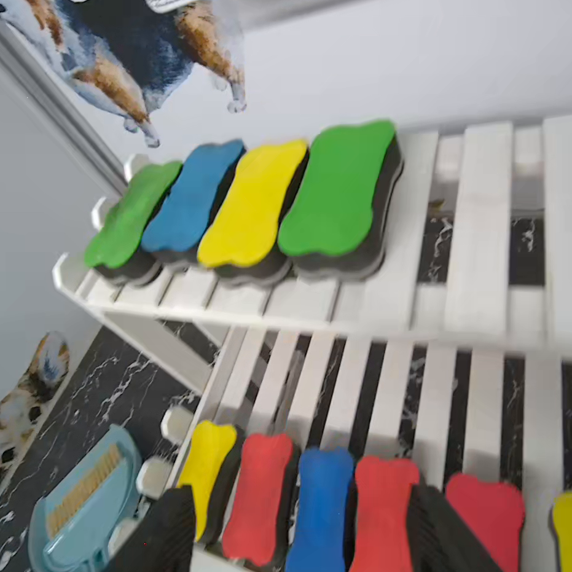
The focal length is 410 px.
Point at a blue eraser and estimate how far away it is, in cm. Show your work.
Pixel: (317, 567)
Opposite edges: (296, 517), (345, 524)
Size in the image = √((345 − 296)² + (524 − 517)²) = 49 px
Actual size ≈ 2.9 cm
Distance = focal length × actual size / size in the image = 410 × 2.9 / 49 = 24.3 cm
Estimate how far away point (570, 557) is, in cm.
19.1
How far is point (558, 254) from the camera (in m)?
0.138
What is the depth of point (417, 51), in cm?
41.6
